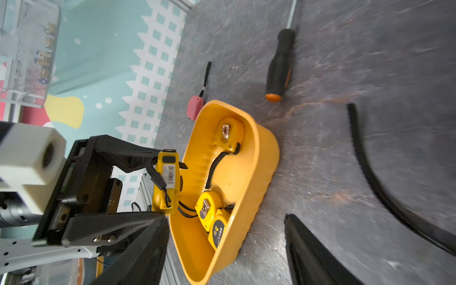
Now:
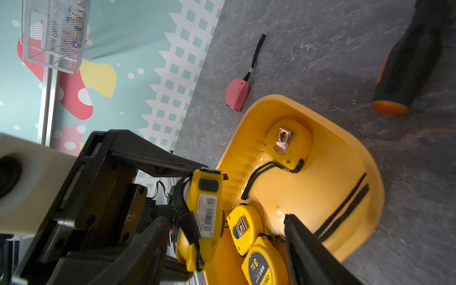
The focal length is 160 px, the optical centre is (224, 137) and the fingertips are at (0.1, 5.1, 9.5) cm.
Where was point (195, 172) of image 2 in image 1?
[159, 153]
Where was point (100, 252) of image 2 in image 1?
[97, 213]
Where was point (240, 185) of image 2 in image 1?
[204, 178]
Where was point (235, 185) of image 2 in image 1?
[199, 178]
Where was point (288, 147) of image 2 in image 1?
[229, 136]
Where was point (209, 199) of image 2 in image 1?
[170, 166]
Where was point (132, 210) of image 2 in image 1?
[112, 197]
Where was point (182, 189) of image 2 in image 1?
[152, 165]
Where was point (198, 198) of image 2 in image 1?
[162, 166]
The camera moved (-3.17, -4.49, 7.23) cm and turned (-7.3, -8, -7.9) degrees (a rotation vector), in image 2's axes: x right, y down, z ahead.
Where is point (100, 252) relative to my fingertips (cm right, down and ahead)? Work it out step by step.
In image 1: (97, 213)
Lens distortion: small
Corrected for the turn = (97, 213) rotated by (7.3, 8, 7.9) degrees = (128, 170)
Parallax in y = 170 - 252 = -82 px
Pixels from centre = 170 - 137 = 33 px
Depth = (focal length * move down - pixels from centre * move ahead) / parallax = (160 * (-4.49) - 33 * 7.23) / (-82) = (-718.4 - 238.59) / (-82) = -956.99 / (-82) = 11.7 cm
Right of the camera ≈ -9.2 cm
Down from the camera ≈ 7.8 cm
From the fingertips = (right, down, depth) - fingertips = (-9.2, 7.8, 11.7) - (0.1, 5.1, 9.5) = (-9.3, 2.7, 2.2) cm
Between the fingers? no
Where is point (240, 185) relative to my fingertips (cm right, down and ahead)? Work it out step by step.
In image 1: (204, 178)
Lens distortion: small
Corrected for the turn = (204, 178) rotated by (7.3, 8, 7.9) degrees = (223, 155)
Parallax in y = 155 - 185 = -30 px
Pixels from centre = 155 - 137 = 18 px
Depth = (focal length * move down - pixels from centre * move ahead) / parallax = (160 * (-4.49) - 18 * 7.23) / (-30) = (-718.4 - 130.14) / (-30) = -848.54 / (-30) = 28.3 cm
Right of the camera ≈ 2.9 cm
Down from the camera ≈ 7.9 cm
From the fingertips = (right, down, depth) - fingertips = (2.9, 7.9, 28.3) - (0.1, 5.1, 9.5) = (2.8, 2.8, 18.8) cm
Between the fingers? no
